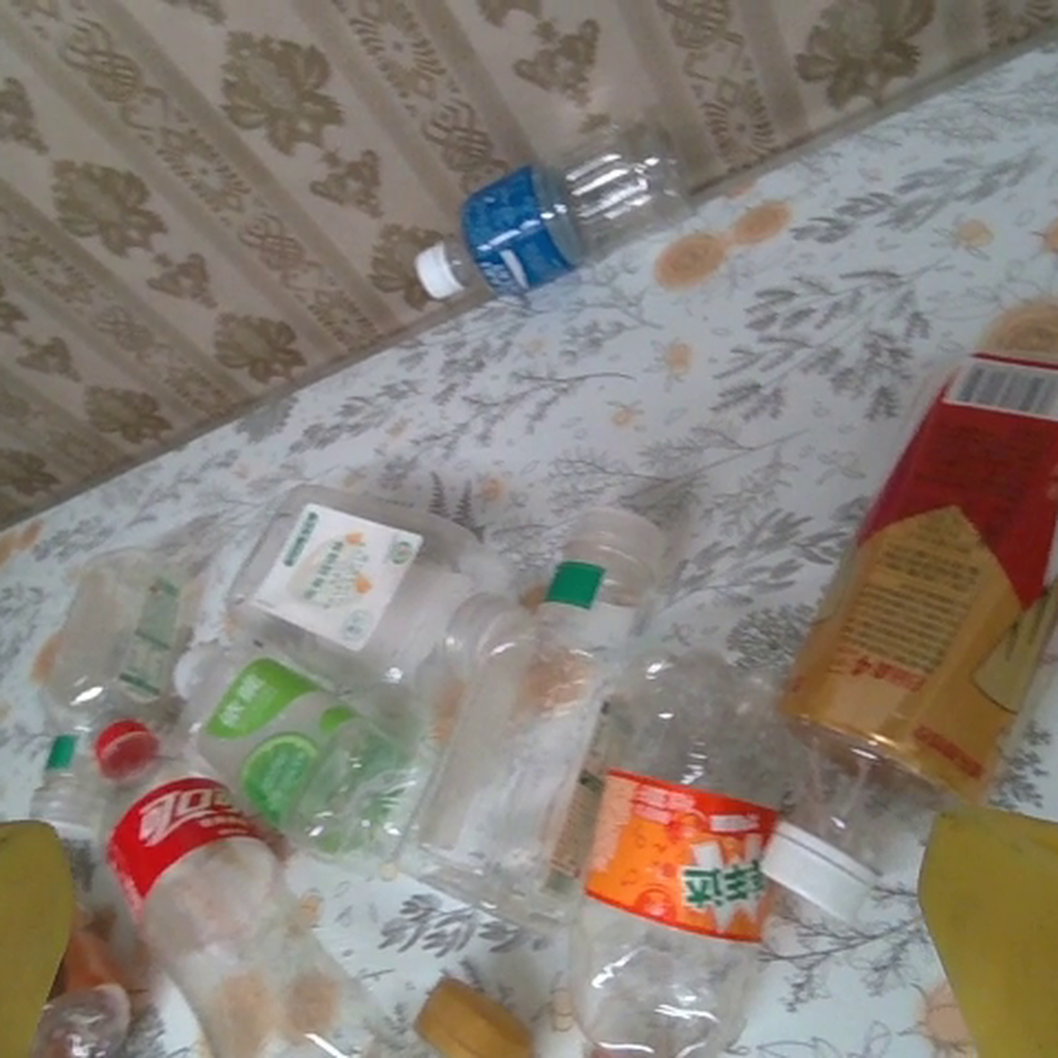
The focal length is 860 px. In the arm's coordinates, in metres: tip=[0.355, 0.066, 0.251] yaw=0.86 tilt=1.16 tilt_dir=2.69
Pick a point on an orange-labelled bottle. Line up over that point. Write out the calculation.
Orange-labelled bottle: at (699, 871)
Going straight down, the gripper lands at: (903, 1051)
Error right in the image ≈ -0.036 m
Error up in the image ≈ 0.047 m
Image right, in the arm's axes = (cos(yaw), sin(yaw)) = (cos(0.86), sin(0.86)) = (0.652, 0.758)
Image up, in the arm's axes = (-sin(yaw), cos(yaw)) = (-0.758, 0.652)
Move = error right × image right + error up × image up = -0.036 × (0.652, 0.758) + 0.047 × (-0.758, 0.652) = (-0.059, 0.003) m
Target = tip + move = (0.355, 0.066) + (-0.059, 0.003) = (0.296, 0.069) m
Length of the move = √((-0.059)² + 0.003²) = 0.059 m
Already lined up (within 0.02 m)? 0.059 ≥ 0.02, so no
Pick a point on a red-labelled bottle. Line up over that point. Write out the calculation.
Red-labelled bottle: at (192, 849)
Going straight down, the gripper lands at: (903, 1051)
Error right in the image ≈ -0.252 m
Error up in the image ≈ 0.088 m
Image right, in the arm's axes = (cos(yaw), sin(yaw)) = (cos(0.86), sin(0.86)) = (0.652, 0.758)
Image up, in the arm's axes = (-sin(yaw), cos(yaw)) = (-0.758, 0.652)
Move = error right × image right + error up × image up = -0.252 × (0.652, 0.758) + 0.088 × (-0.758, 0.652) = (-0.231, -0.134) m
Target = tip + move = (0.355, 0.066) + (-0.231, -0.134) = (0.124, -0.068) m
Length of the move = √((-0.231)² + (-0.134)²) = 0.267 m
Already lined up (within 0.02 m)? 0.267 ≥ 0.02, so no
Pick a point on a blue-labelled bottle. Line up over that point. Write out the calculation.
Blue-labelled bottle: at (545, 214)
Going straight down, the gripper lands at: (903, 1051)
Error right in the image ≈ -0.057 m
Error up in the image ≈ 0.393 m
Image right, in the arm's axes = (cos(yaw), sin(yaw)) = (cos(0.86), sin(0.86)) = (0.652, 0.758)
Image up, in the arm's axes = (-sin(yaw), cos(yaw)) = (-0.758, 0.652)
Move = error right × image right + error up × image up = -0.057 × (0.652, 0.758) + 0.393 × (-0.758, 0.652) = (-0.335, 0.213) m
Target = tip + move = (0.355, 0.066) + (-0.335, 0.213) = (0.020, 0.279) m
Length of the move = √((-0.335)² + 0.213²) = 0.397 m
Already lined up (within 0.02 m)? 0.397 ≥ 0.02, so no
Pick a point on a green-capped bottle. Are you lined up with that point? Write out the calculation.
Green-capped bottle: at (536, 706)
Going straight down, the gripper lands at: (903, 1051)
Error right in the image ≈ -0.089 m
Error up in the image ≈ 0.116 m
Image right, in the arm's axes = (cos(yaw), sin(yaw)) = (cos(0.86), sin(0.86)) = (0.652, 0.758)
Image up, in the arm's axes = (-sin(yaw), cos(yaw)) = (-0.758, 0.652)
Move = error right × image right + error up × image up = -0.089 × (0.652, 0.758) + 0.116 × (-0.758, 0.652) = (-0.146, 0.008) m
Target = tip + move = (0.355, 0.066) + (-0.146, 0.008) = (0.209, 0.074) m
Length of the move = √((-0.146)² + 0.008²) = 0.146 m
Lined up (within 0.02 m)? 0.146 ≥ 0.02, so no
